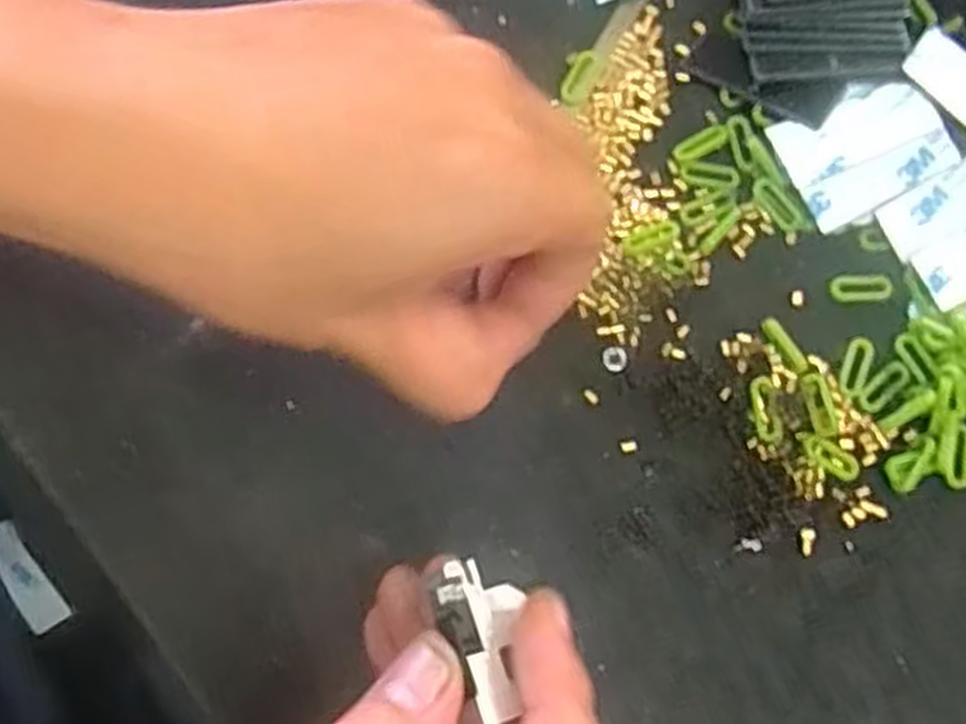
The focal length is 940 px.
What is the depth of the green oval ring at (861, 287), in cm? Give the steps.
Endpoints: (828, 290), (894, 288)
Physical span: about 2.1 cm
Span in the image = sqrt((894 - 828)^2 + (290 - 288)^2) = 66 px
Depth = focal length * physical span / span in the image = 940 * 2.1 / 66 = 29.9 cm
